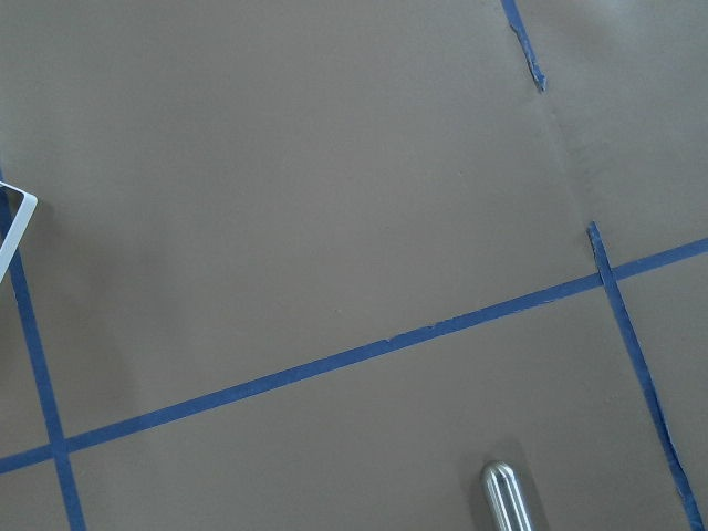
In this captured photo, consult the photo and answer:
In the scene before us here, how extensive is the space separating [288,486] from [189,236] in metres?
0.186

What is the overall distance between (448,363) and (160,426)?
0.203m

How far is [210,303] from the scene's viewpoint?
362 millimetres

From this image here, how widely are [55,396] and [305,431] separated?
0.172 meters

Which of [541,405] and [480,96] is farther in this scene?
[480,96]

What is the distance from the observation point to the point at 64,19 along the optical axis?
1.258 ft

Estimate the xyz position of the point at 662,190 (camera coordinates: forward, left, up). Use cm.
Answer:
(38.3, -22.9, 5.8)

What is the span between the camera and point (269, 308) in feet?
1.190

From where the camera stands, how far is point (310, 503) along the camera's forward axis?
348 millimetres

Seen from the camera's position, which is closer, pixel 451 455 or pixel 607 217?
pixel 451 455

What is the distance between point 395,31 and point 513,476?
1.090 feet

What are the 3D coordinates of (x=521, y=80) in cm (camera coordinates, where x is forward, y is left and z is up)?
(39.0, -12.7, 14.3)

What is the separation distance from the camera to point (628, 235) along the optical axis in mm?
378

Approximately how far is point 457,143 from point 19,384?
1.157 ft

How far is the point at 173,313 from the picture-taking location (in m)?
0.360

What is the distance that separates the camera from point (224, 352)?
0.358 meters

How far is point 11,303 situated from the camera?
357 mm

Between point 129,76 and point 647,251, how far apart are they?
0.402m

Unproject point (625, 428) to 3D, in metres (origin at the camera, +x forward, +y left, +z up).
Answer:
(0.360, -0.190, -0.112)

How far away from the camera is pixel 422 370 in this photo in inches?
14.21
